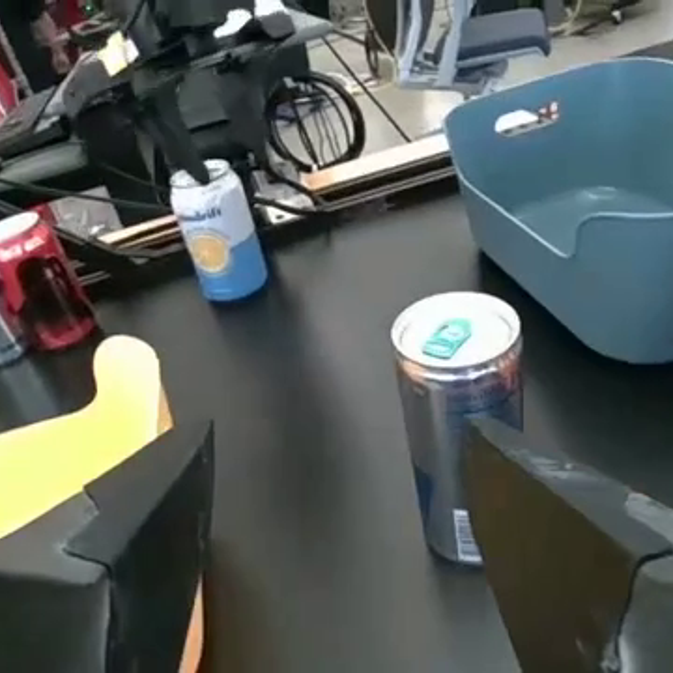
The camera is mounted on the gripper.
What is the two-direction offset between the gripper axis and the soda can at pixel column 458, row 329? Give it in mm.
Right by 66 mm, down by 31 mm
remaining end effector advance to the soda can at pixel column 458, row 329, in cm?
About 15 cm
